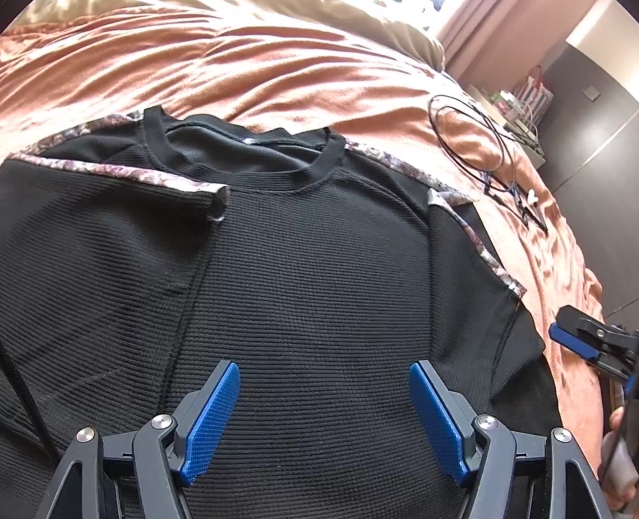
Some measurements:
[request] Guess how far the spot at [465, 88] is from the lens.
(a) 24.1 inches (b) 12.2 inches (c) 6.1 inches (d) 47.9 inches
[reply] d
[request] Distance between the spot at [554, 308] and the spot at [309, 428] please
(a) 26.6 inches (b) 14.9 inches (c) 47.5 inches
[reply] b
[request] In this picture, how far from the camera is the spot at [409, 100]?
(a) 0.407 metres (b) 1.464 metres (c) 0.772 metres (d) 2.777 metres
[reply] a
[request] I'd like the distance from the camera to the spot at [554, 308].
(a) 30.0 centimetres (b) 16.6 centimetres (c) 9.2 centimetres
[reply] a
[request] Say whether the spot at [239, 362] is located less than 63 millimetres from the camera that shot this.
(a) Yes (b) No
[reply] b
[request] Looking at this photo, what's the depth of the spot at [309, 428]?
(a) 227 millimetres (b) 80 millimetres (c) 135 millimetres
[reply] c
